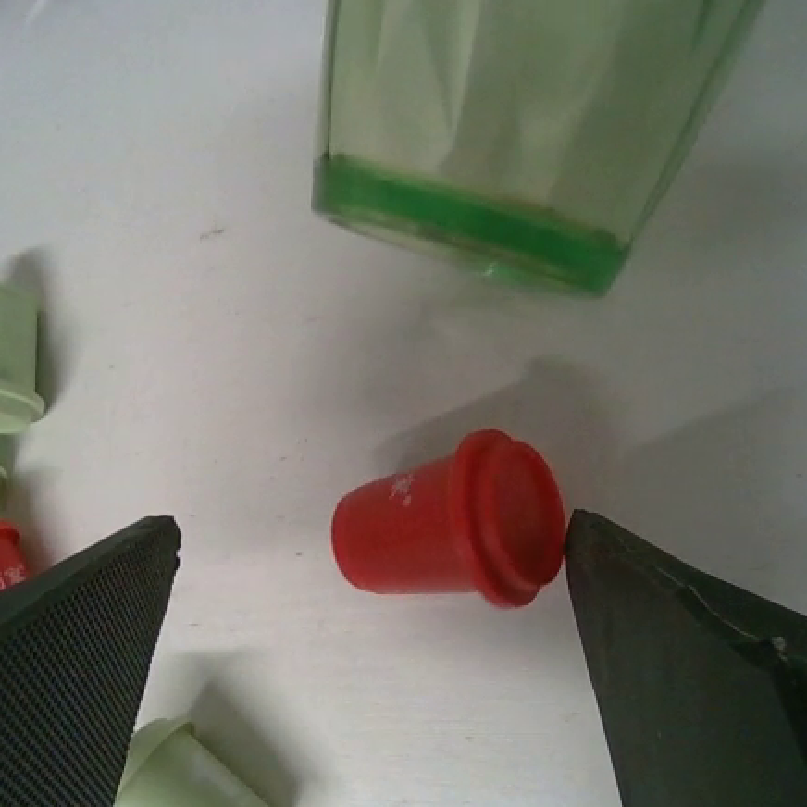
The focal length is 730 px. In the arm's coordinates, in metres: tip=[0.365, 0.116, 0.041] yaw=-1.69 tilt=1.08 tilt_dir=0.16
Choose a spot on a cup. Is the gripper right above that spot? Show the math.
Cup: pixel (467, 522)
Where the gripper would land: (356, 537)
Offset right in the image ≈ 0.029 m
Offset up in the image ≈ 0.001 m
Image right, in the arm's axes = (cos(yaw), sin(yaw)) = (cos(-1.69), sin(-1.69)) = (-0.119, -0.993)
Image up, in the arm's axes = (-sin(yaw), cos(yaw)) = (0.993, -0.119)
Move = offset right * image right + offset up * image up = 0.029 * (-0.119, -0.993) + 0.001 * (0.993, -0.119) = (-0.002, -0.029) m
Target = tip + move = (0.365, 0.116) + (-0.002, -0.029) = (0.363, 0.087) m
Length of the move = sqrt((-0.002)^2 + (-0.029)^2) = 0.029 m
Lined up (within 0.02 m)? 0.029 >= 0.02, so no
